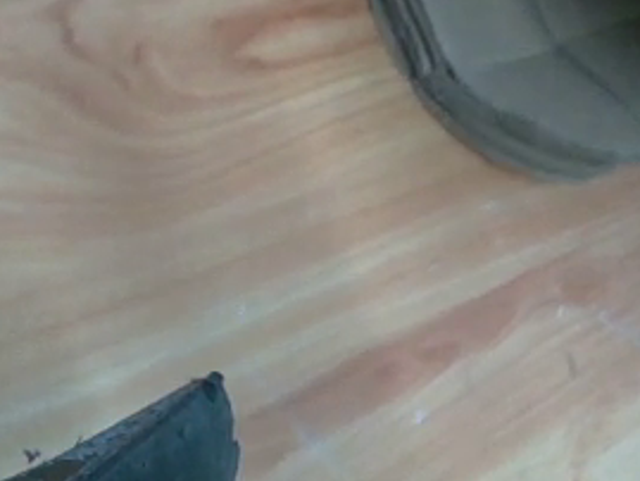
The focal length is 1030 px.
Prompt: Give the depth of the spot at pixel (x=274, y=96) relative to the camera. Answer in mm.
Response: 281 millimeters from the camera.

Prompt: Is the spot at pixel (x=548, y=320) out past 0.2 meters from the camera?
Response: Yes

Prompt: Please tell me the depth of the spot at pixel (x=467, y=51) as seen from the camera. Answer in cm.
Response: About 30.4 centimeters from the camera.

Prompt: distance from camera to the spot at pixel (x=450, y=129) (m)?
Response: Looks like 0.311 meters.

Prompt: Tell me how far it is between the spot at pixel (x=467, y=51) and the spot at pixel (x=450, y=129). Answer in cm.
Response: Somewhere around 2.4 centimeters.

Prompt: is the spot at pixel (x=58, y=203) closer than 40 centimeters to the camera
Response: Yes

